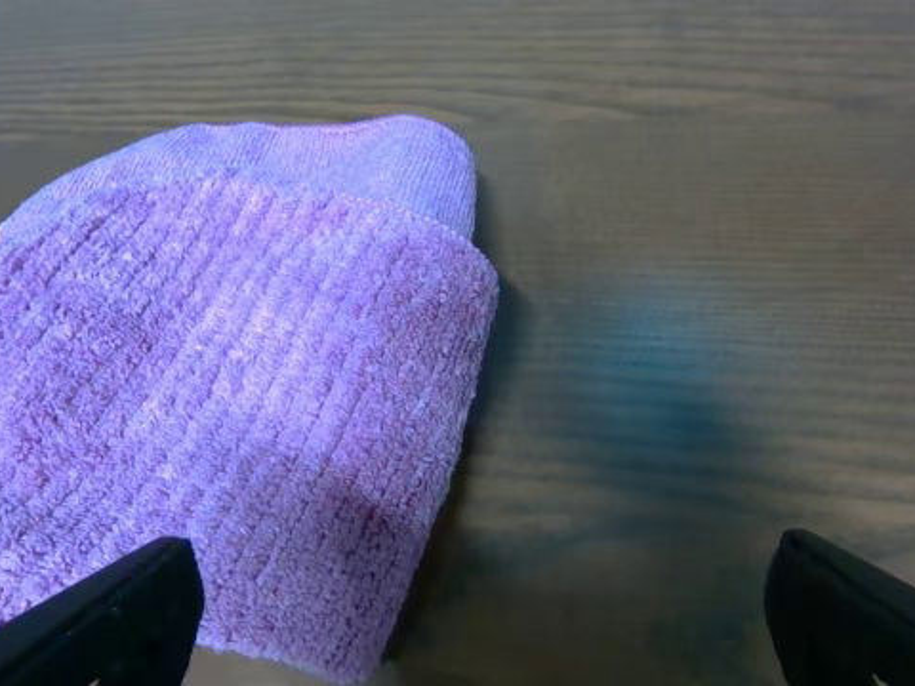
From the hand's current position, the purple cloth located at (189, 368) is to the left.
Along where the gripper points, the separation between its tips and the purple cloth is 0.072 m.
